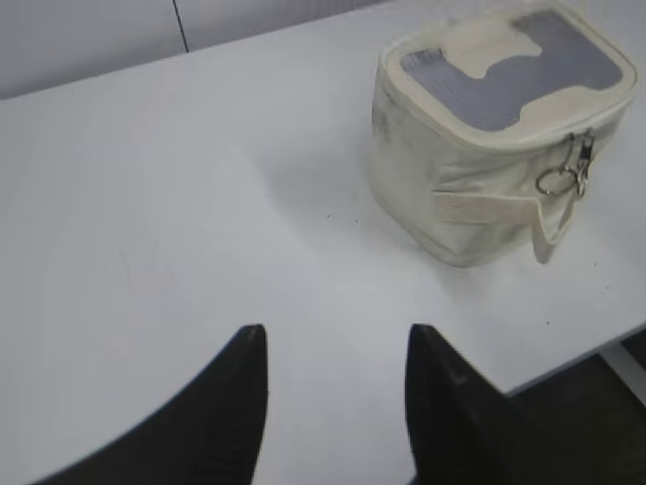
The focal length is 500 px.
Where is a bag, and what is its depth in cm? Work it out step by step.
Location: (474, 193)
Edge pixels: (377, 68), (589, 176)
Size in the image = sqrt((589 - 377)^2 + (176 - 68)^2) = 238 px
Actual size ≈ 18.6 cm
Depth = focal length * actual size / size in the image = 500 * 18.6 / 238 = 39.1 cm
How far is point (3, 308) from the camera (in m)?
0.425
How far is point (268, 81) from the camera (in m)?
0.642
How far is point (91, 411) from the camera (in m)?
0.363
